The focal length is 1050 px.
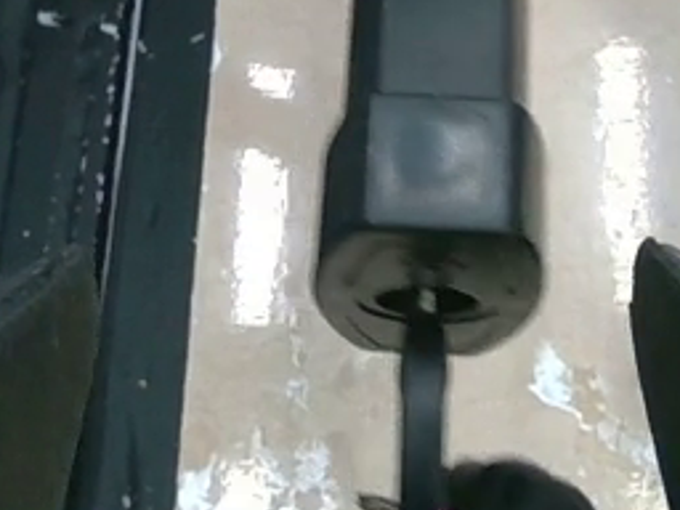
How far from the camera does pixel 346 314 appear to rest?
0.447 feet

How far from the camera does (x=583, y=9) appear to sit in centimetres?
43.5

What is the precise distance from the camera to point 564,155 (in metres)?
0.418

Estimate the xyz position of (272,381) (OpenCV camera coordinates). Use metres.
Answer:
(-0.026, 0.047, 0.409)

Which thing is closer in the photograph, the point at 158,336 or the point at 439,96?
the point at 439,96

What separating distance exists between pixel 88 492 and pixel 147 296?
0.255 ft

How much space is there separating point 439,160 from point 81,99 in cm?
36.2

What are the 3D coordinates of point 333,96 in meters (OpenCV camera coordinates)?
(-0.003, -0.067, 0.438)

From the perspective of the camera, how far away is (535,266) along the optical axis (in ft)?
0.388

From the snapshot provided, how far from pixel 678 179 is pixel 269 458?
0.192 meters

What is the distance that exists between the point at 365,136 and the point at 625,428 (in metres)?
0.300

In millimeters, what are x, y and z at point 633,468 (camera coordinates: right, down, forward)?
(106, 76, 383)

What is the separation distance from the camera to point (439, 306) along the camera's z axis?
131 millimetres

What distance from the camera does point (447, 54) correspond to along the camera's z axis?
0.120 meters

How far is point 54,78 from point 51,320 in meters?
0.348

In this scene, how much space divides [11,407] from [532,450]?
29.9 cm

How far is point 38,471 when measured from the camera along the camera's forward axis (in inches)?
4.87

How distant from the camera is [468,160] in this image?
113mm

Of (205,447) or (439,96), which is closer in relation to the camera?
(439,96)

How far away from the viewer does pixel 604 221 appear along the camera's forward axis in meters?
0.409
